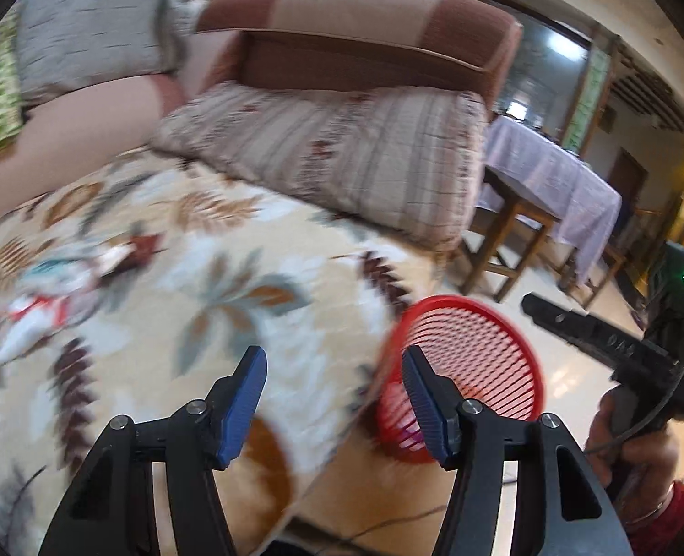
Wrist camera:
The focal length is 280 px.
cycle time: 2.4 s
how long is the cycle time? the cycle time is 2.4 seconds.
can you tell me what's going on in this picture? a black gripper is in front of a sofa or bed with a leaf-print cover and pillows, with a basket on the floor and a hand holding a black device at the right.
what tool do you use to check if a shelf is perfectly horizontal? a spirit level
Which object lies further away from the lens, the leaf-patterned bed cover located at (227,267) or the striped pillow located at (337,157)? striped pillow
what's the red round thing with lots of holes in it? a plastic basket
